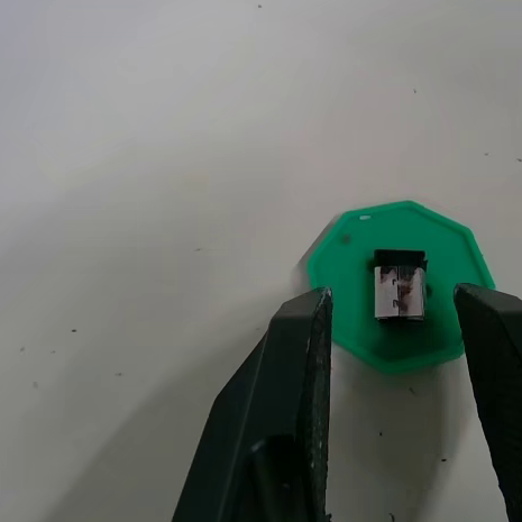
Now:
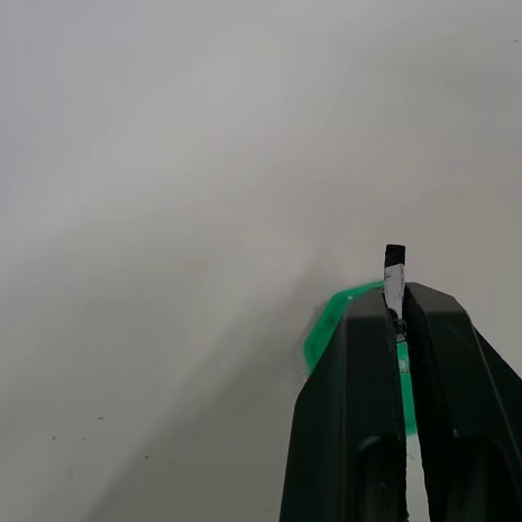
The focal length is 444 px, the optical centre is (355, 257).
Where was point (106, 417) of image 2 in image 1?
[92, 324]
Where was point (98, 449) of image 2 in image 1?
[81, 357]
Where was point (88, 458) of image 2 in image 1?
[70, 365]
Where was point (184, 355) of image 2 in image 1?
[181, 265]
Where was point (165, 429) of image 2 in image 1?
[156, 340]
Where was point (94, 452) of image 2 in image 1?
[77, 360]
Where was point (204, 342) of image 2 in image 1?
[204, 254]
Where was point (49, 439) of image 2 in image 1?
[30, 344]
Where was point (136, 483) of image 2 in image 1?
[121, 393]
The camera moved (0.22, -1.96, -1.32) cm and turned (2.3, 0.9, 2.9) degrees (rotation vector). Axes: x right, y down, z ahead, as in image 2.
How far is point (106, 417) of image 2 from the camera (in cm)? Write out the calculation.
In image 1: (92, 324)
Lens distortion: small
With the camera's turn undone = (92, 324) rotated by (-2.3, -0.9, -2.9) degrees = (85, 357)
Shift in y = 357 - 417 = -60 px
Pixels from centre = 357 - 257 = 100 px
Depth = (focal length × move down - pixels from centre × move ahead) / shift = (444 × (-1.96) - 100 × (-1.32)) / (-60) = (-870.24 - (-132)) / (-60) = -738.24 / (-60) = 12.3 cm
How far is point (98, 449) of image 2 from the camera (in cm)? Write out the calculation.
In image 1: (81, 357)
Lens distortion: small
With the camera's turn undone = (81, 357) rotated by (-2.3, -0.9, -2.9) degrees = (74, 391)
Shift in y = 391 - 449 = -58 px
Pixels from centre = 391 - 257 = 134 px
Depth = (focal length × move down - pixels from centre × move ahead) / shift = (444 × (-1.96) - 134 × (-1.32)) / (-58) = (-870.24 - (-176.88)) / (-58) = -693.36 / (-58) = 12.0 cm
